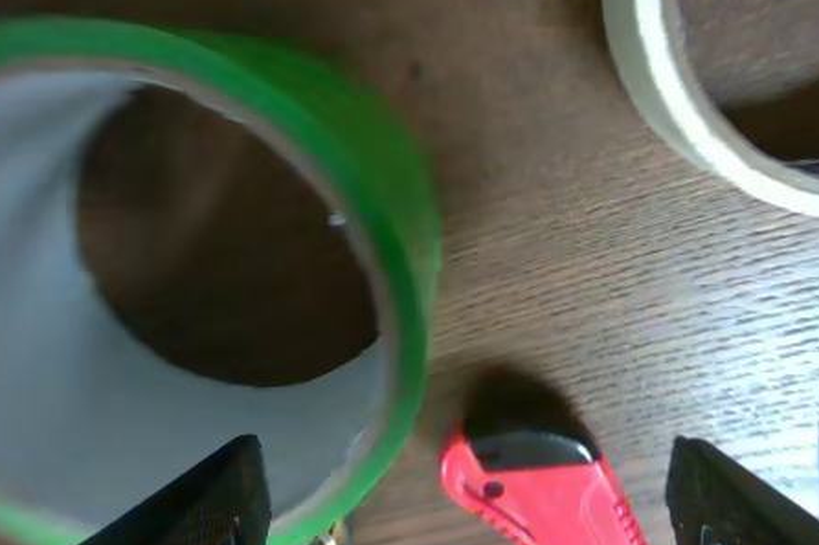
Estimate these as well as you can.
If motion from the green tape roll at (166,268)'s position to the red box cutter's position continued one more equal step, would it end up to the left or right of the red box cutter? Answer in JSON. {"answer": "right"}
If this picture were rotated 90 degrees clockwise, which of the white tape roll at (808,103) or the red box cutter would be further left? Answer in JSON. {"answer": "the red box cutter"}
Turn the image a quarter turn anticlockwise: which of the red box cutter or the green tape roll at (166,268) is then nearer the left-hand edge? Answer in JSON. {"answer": "the green tape roll"}
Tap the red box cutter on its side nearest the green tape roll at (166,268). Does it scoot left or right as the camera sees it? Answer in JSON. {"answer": "right"}
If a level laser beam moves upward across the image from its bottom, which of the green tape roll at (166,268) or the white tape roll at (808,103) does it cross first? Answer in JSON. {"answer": "the green tape roll"}
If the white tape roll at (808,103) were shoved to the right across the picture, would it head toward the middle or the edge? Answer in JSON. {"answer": "the edge"}
